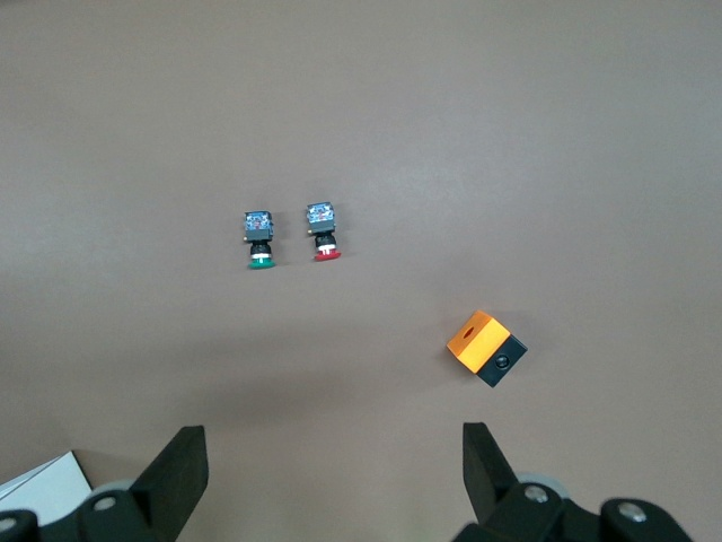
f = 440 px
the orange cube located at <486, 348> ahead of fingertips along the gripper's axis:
16 inches
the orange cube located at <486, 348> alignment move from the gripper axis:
right 7 inches, then down 3 inches
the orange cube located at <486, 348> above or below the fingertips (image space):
above
